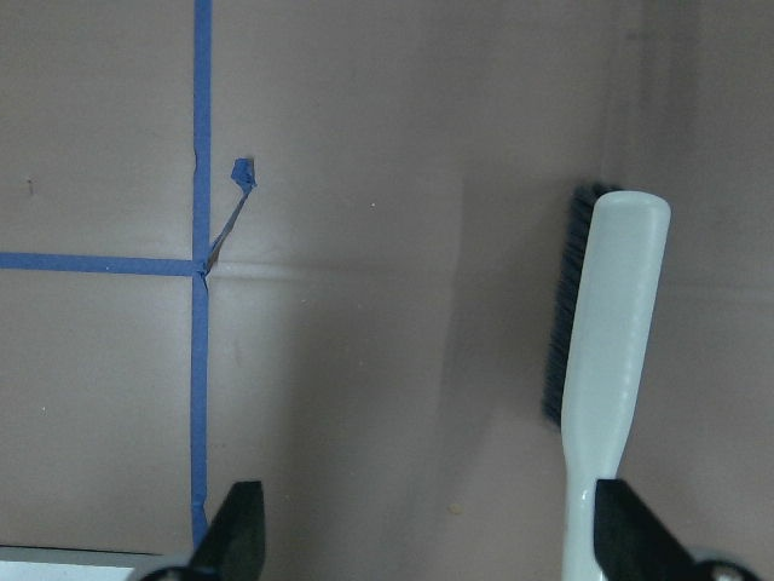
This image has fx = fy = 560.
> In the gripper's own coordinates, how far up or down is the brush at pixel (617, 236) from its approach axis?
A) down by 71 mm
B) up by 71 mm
B
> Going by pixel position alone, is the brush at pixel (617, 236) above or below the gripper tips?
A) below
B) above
B
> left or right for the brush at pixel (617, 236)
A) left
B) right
B
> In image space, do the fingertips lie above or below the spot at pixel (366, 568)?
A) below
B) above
B
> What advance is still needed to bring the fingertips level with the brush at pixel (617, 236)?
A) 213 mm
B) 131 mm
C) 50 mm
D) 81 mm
B
